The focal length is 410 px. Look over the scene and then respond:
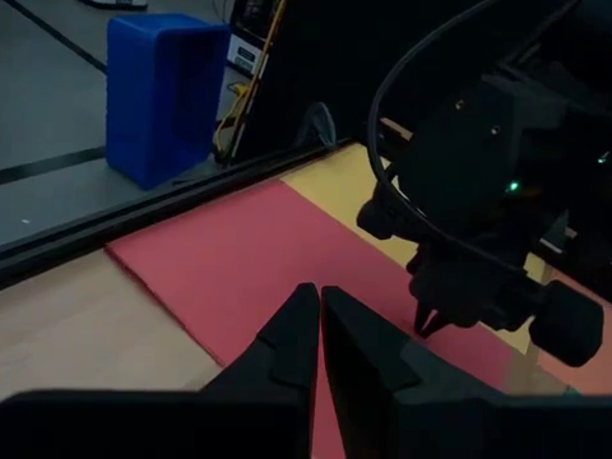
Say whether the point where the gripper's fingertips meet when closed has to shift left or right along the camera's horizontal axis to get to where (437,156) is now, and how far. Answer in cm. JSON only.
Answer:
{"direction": "right", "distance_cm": 6.7}

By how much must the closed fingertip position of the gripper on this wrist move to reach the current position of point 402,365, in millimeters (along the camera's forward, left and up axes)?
(-45, -12, -1)

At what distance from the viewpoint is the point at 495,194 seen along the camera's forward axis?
20.4 cm

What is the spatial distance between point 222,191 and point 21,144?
1475 mm

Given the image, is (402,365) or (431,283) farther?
(431,283)

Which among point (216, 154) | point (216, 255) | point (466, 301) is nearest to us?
point (466, 301)

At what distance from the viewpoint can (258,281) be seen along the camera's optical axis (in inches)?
14.14

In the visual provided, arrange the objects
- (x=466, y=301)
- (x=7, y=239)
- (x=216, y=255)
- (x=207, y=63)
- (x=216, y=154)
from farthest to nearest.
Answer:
(x=216, y=154) → (x=207, y=63) → (x=7, y=239) → (x=216, y=255) → (x=466, y=301)

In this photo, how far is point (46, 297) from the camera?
0.879ft

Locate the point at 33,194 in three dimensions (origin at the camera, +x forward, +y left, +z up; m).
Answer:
(1.323, 0.915, 0.118)

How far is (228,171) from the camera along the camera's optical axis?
1.434 ft

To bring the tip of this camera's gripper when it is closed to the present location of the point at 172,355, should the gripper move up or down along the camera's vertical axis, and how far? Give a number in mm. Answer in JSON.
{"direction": "down", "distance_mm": 65}

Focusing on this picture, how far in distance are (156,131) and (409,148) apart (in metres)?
1.36

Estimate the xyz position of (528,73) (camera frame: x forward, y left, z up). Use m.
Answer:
(0.247, -0.128, 0.090)

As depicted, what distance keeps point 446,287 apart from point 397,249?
0.22 metres

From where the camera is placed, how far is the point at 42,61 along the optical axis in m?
2.02

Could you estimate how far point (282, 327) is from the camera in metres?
0.08

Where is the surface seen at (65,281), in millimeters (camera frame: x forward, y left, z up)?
(283, 172, -37)

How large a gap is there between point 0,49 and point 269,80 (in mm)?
1504

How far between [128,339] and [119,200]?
4.346ft

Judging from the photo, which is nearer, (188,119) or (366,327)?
(366,327)

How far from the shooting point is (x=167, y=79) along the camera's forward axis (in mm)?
1332

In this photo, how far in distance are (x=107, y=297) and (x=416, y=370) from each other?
0.28m

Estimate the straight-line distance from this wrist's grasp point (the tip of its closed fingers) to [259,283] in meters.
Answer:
0.25

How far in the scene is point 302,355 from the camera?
0.220ft

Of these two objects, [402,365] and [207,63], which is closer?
[402,365]

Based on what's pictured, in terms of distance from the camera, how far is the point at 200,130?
1.69 m
